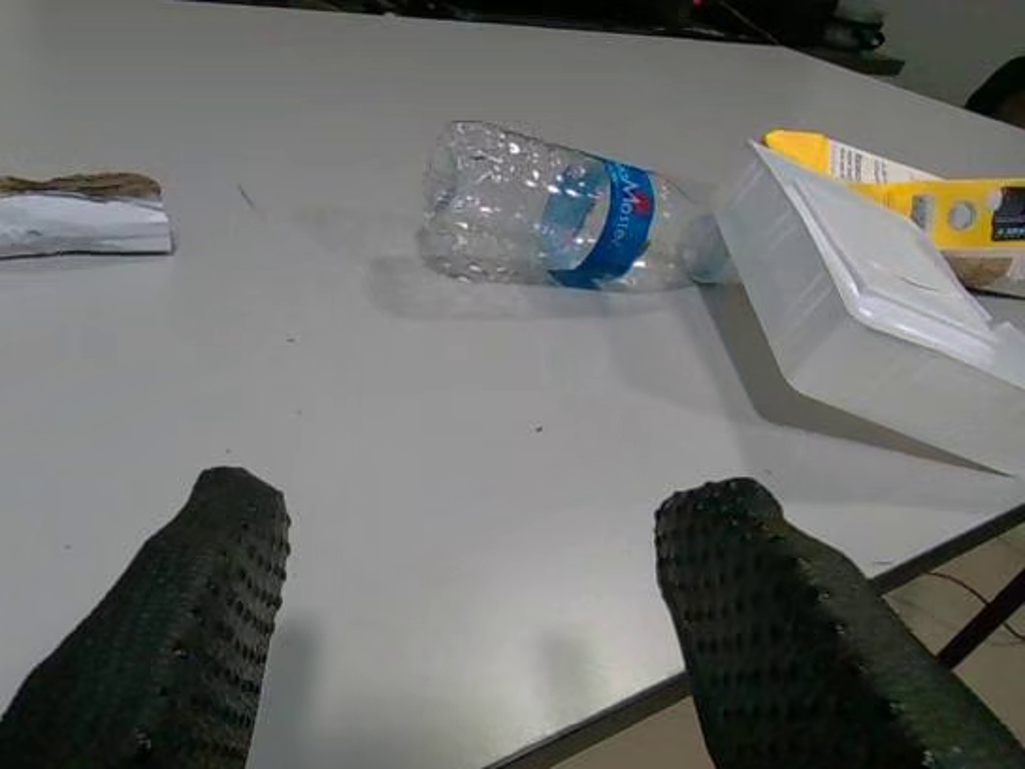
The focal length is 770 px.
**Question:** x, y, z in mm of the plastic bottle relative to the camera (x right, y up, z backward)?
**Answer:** [41, 93, -305]

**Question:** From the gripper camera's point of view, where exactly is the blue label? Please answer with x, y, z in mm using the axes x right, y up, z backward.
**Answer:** [82, 81, -314]

